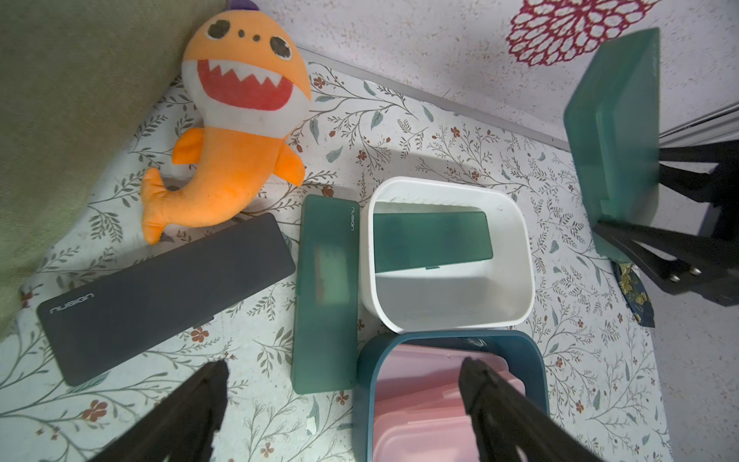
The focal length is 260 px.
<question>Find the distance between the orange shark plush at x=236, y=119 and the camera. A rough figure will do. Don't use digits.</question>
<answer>Twenty-two centimetres</answer>
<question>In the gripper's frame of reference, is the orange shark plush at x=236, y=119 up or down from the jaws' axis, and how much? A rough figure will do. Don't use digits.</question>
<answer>Seven centimetres up</answer>
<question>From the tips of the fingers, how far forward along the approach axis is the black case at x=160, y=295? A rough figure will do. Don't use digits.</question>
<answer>Twelve centimetres</answer>
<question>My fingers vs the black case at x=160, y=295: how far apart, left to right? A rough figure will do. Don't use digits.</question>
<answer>Seventeen centimetres left</answer>
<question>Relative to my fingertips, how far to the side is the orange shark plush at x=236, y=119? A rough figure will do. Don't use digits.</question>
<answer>Ten centimetres left</answer>
